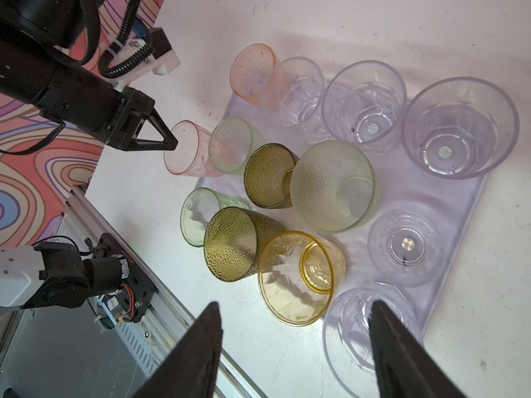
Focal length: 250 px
Q: lateral offset of the lilac translucent tray at <443, 200> from the end effector's fingertips. In m, please.
right: 0.171m

Along the gripper's forward direction, how far do the fingertips have left to the lilac translucent tray at <443, 200>, in m?
0.173m

